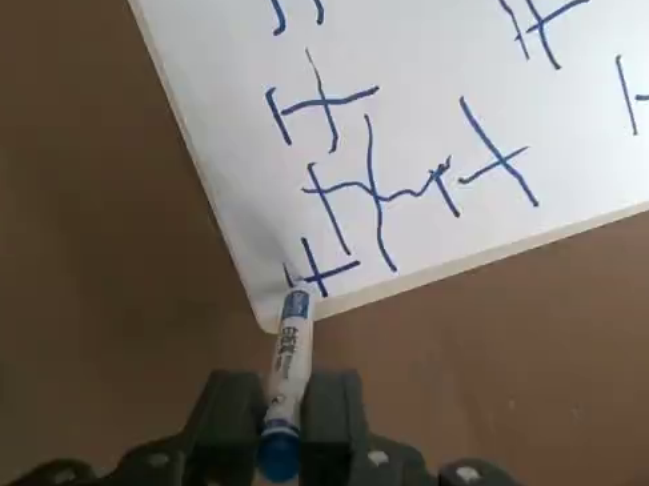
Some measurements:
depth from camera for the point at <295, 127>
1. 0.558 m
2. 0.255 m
2. 0.255 m
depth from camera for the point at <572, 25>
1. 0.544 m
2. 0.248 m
2. 0.248 m
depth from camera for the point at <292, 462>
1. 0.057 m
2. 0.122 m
2. 0.122 m
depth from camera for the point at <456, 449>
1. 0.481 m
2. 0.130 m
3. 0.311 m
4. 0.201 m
3. 0.311 m
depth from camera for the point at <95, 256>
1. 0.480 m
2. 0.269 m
2. 0.269 m
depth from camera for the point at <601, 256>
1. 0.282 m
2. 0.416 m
1. 0.282 m
